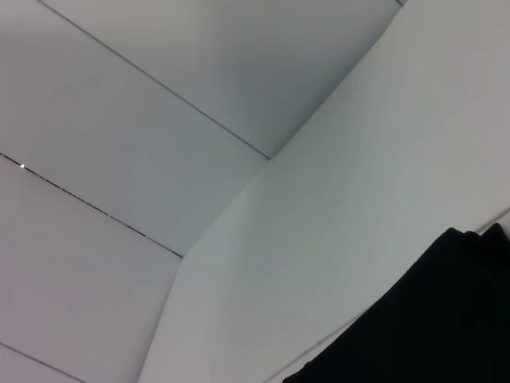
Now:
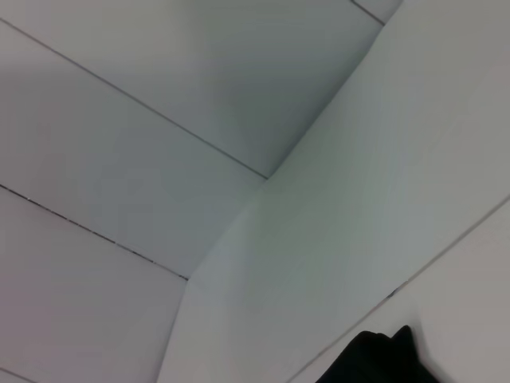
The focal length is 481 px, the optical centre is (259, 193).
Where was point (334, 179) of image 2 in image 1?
[341, 163]
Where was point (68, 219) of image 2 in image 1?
[62, 189]
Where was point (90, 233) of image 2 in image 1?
[84, 204]
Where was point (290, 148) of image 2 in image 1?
[295, 129]
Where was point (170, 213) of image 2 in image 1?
[168, 189]
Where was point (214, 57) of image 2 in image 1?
[223, 28]
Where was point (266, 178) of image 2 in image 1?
[268, 158]
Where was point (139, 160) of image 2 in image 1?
[139, 132]
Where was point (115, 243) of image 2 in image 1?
[110, 216]
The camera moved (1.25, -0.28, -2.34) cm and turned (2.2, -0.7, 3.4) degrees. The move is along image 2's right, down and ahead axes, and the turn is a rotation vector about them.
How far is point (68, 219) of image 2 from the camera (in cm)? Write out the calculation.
Match in image 1: (62, 189)
Lens distortion: small
Without the rotation = (62, 189) rotated by (-2.2, 0.7, -3.4) degrees = (69, 219)
Parallax in x = 69 - 68 = 1 px, too small to triangulate
Estimated depth ≈ 114.0 cm
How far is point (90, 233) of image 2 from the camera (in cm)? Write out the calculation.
Match in image 1: (84, 204)
Lens distortion: small
Without the rotation = (84, 204) rotated by (-2.2, 0.7, -3.4) degrees = (92, 233)
Parallax in x = 92 - 90 = 2 px, too small to triangulate
Estimated depth ≈ 115.5 cm
